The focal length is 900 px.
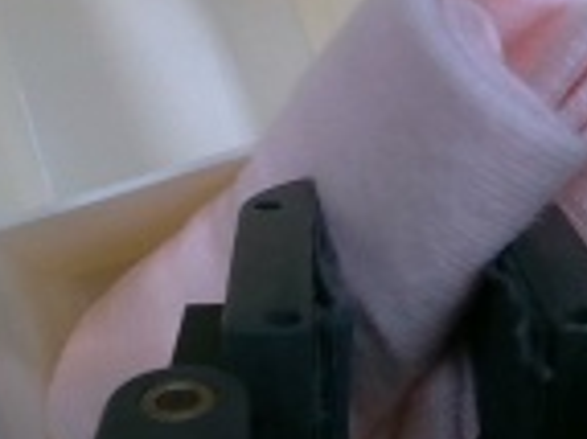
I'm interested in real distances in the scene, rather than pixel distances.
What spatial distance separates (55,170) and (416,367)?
9.1 centimetres

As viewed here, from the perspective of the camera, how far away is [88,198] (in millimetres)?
128

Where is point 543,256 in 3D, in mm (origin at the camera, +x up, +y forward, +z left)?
(-4, 86, -24)

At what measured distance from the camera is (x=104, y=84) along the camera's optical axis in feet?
0.549

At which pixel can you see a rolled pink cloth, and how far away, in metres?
(478,141), 0.087 metres

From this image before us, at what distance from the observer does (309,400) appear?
75 mm

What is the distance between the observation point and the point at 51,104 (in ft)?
0.542

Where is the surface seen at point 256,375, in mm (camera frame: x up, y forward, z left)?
(-13, 74, 3)

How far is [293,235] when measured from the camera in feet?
0.295

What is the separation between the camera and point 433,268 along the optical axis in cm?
9.2

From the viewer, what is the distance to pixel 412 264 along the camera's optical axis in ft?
0.304

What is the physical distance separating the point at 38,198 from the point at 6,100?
0.020 meters

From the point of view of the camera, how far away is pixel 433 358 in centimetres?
9.7
